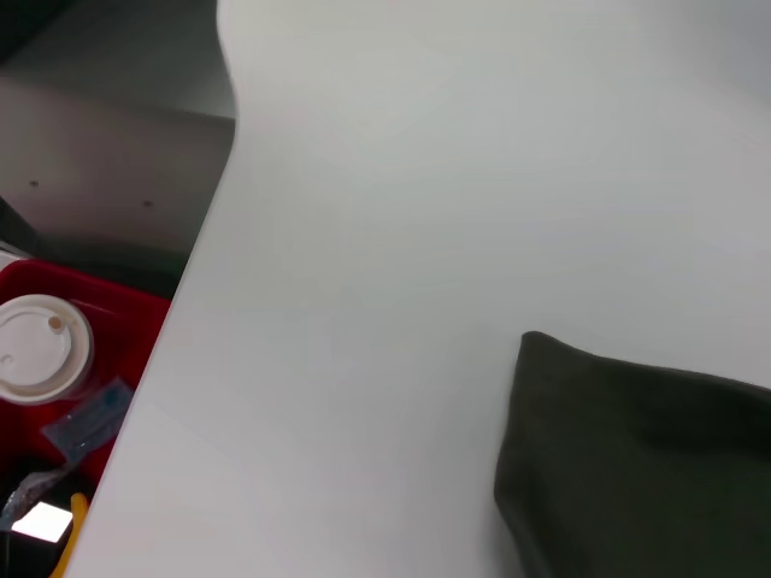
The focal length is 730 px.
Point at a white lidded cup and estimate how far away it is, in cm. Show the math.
Pixel: (42, 349)
Opposite edges: (46, 295), (46, 402)
Span in the image = 402 - 295 = 107 px
True span ≈ 8.3 cm
Depth = focal length × true span / span in the image = 730 × 8.3 / 107 = 56.6 cm
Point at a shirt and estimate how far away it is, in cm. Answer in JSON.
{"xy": [639, 471], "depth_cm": 22.6}
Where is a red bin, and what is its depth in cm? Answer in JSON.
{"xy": [72, 399], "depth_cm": 62.7}
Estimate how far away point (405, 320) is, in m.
0.241
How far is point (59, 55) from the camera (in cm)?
47.0
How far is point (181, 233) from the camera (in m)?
0.647
